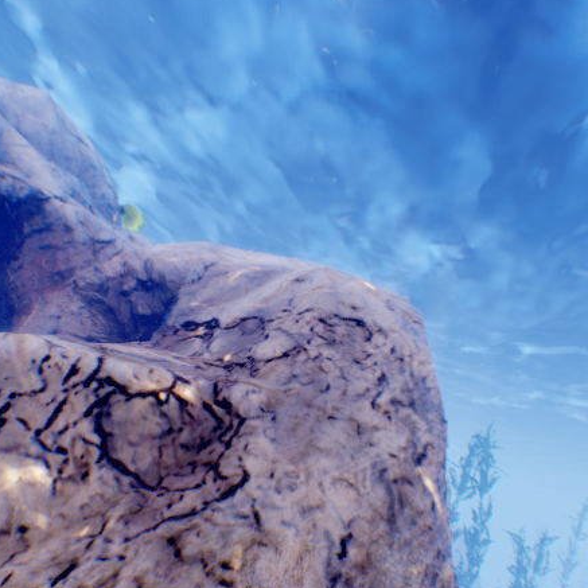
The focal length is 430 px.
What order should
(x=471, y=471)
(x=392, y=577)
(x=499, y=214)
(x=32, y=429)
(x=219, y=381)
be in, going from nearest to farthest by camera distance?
(x=392, y=577) → (x=32, y=429) → (x=219, y=381) → (x=499, y=214) → (x=471, y=471)

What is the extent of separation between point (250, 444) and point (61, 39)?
1503cm

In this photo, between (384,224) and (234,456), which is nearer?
(234,456)

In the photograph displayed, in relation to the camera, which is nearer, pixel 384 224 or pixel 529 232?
pixel 529 232

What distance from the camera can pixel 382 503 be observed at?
7.25 ft

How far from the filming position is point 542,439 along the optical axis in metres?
32.6

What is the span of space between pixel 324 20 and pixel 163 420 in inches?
391

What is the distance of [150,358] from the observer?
2.95m

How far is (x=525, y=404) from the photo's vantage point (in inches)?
1060

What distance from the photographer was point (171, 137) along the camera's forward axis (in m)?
15.5

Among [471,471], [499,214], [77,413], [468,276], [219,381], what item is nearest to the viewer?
[77,413]

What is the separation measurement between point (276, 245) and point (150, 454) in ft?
58.2

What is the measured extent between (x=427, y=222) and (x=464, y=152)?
10.8ft

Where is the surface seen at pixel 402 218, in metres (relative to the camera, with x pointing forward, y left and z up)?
(14.81, -3.64, 2.44)

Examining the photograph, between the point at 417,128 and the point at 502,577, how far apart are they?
260 feet

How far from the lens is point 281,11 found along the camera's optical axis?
9986 millimetres

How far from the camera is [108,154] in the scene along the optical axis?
17951 mm

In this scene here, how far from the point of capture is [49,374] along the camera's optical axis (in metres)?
2.36

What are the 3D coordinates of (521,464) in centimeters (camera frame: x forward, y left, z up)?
(4424, -2397, -1817)

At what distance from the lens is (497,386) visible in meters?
25.9

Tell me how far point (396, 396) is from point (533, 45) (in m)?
8.80

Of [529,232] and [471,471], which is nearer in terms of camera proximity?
[529,232]

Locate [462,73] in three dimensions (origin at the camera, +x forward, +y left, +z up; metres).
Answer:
(9.73, -3.57, 4.62)
